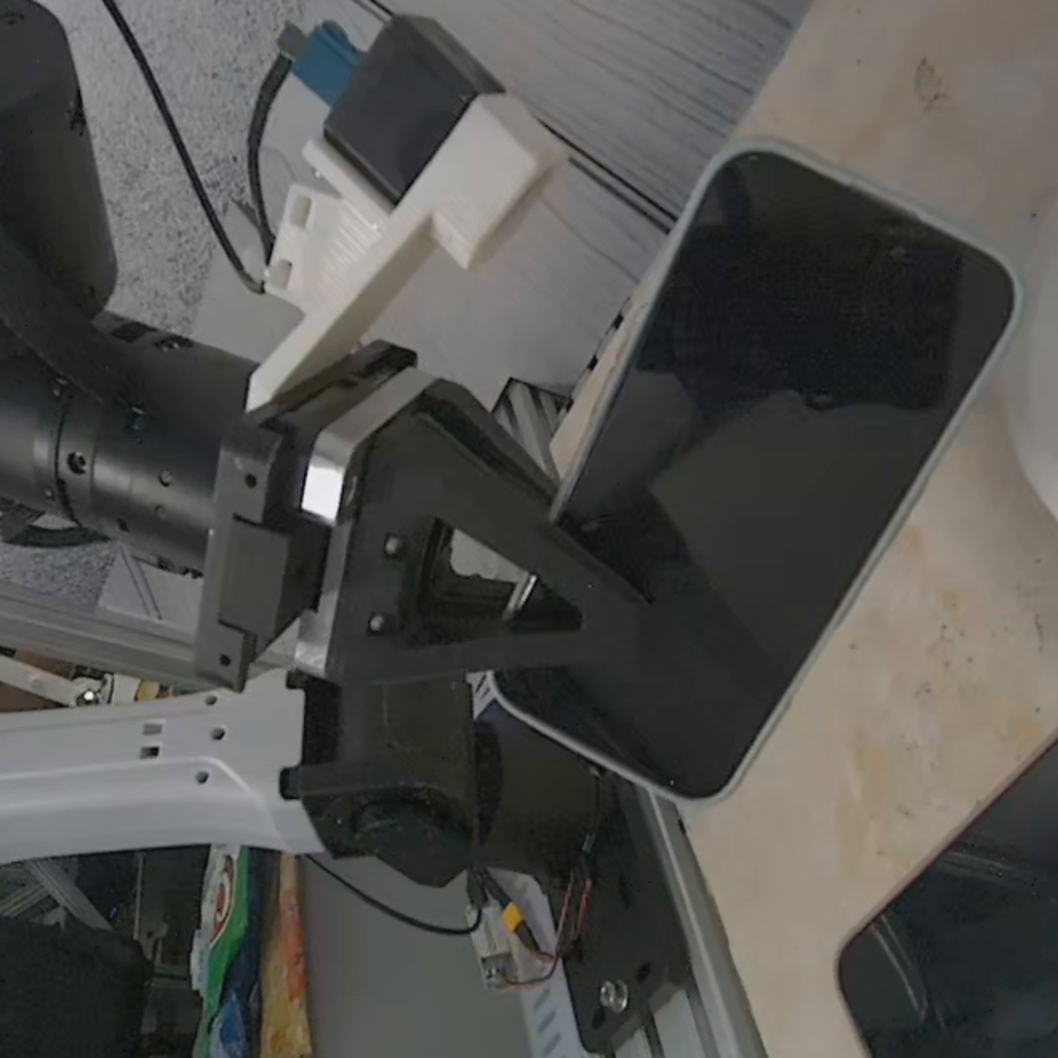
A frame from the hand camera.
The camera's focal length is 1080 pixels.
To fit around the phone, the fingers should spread 7.1 centimetres.
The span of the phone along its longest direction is 14.4 centimetres.
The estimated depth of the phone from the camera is 24.3 centimetres.
